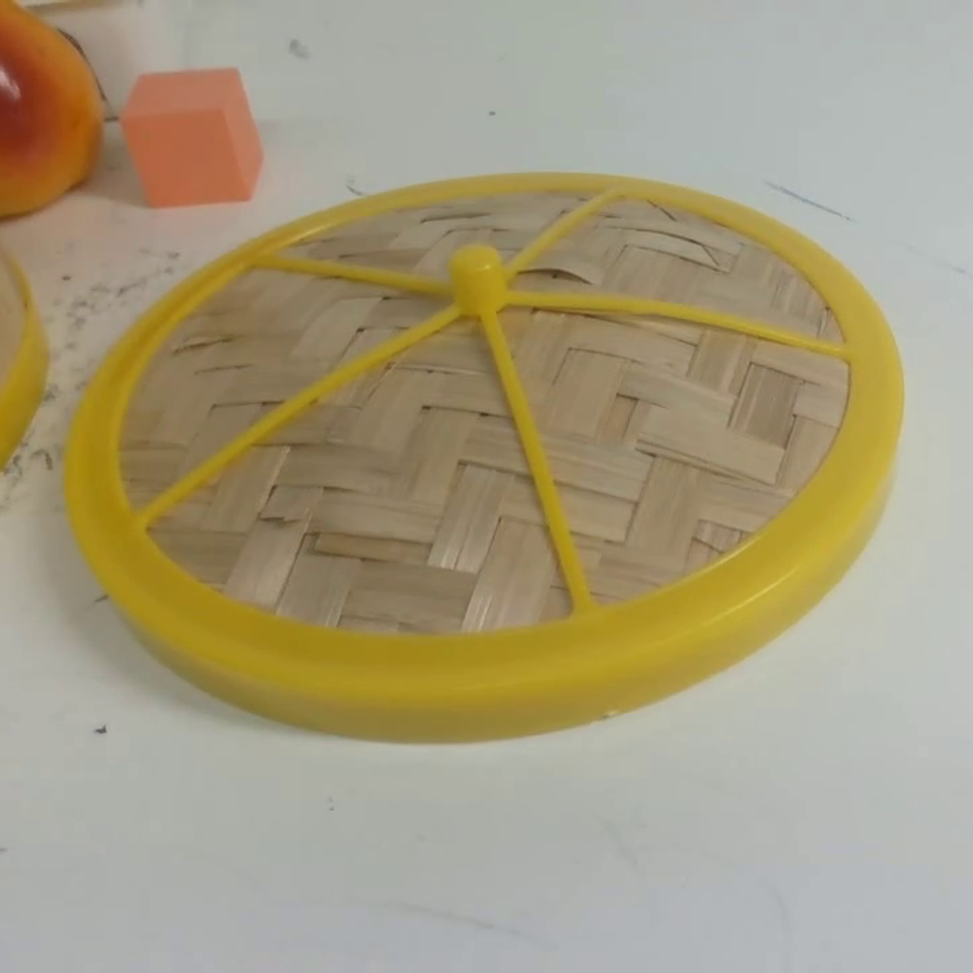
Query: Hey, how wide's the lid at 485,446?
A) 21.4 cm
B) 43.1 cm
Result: A) 21.4 cm
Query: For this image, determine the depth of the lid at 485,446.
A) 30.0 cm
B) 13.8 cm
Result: A) 30.0 cm
